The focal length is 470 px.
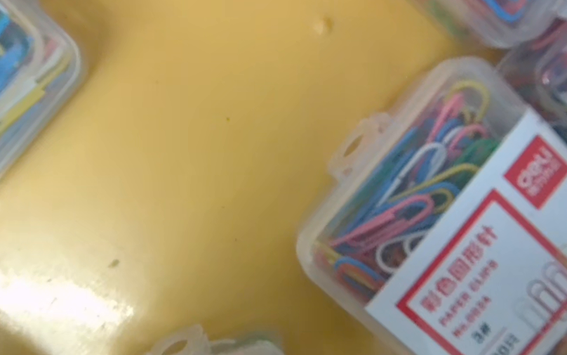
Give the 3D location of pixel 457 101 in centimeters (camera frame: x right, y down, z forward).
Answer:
(3.3, -1.3, 9.3)

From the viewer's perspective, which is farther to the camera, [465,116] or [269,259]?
[269,259]

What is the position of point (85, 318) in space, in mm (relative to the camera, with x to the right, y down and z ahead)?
(-48, 32, 111)

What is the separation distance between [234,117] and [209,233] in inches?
1.04

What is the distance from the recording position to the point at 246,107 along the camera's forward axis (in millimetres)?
110

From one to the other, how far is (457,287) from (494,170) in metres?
0.022

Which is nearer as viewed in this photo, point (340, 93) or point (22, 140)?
point (22, 140)

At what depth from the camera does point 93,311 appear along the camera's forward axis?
11.1 centimetres

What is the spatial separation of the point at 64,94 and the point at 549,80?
0.100 m

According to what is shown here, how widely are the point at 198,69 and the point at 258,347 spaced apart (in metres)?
0.058

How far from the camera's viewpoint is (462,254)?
9.3 cm

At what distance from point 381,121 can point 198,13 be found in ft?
0.157

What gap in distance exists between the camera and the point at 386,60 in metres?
0.112

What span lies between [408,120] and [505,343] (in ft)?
0.150

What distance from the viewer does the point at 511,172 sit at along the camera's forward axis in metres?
0.092

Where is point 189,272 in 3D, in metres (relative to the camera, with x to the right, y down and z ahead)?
(-0.023, 0.021, 0.113)

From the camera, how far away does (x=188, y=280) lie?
0.113 meters

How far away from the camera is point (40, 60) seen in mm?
88

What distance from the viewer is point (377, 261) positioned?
9.2 centimetres

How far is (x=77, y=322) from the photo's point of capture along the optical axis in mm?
111

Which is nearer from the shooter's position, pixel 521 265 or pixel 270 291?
pixel 521 265
